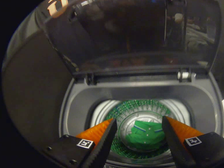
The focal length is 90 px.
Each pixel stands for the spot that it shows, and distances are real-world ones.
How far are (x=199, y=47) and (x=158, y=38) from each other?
3.77 inches

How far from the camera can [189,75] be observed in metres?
0.156

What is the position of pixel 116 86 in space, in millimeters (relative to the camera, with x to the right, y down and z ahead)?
(11, 7, 209)

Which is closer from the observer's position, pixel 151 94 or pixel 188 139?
pixel 188 139

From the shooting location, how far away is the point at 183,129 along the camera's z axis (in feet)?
0.262

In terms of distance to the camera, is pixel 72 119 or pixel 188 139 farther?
pixel 72 119

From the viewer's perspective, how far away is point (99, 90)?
0.753 feet

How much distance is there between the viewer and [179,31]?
4.32 inches

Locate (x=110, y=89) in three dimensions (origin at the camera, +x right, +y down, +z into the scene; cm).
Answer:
(-0.4, 1.3, 21.9)

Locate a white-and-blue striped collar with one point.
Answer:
(139, 128)

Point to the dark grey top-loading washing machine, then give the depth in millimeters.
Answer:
(78,102), 226 millimeters

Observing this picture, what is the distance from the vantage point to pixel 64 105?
0.746 ft

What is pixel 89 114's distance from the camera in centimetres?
25.5

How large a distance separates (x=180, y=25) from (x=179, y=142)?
208 millimetres

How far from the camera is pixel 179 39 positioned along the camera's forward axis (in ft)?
0.401

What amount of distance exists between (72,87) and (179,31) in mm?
299

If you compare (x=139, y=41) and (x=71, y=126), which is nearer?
(x=139, y=41)

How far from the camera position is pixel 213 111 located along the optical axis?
8.2 centimetres

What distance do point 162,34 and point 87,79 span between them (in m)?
0.199
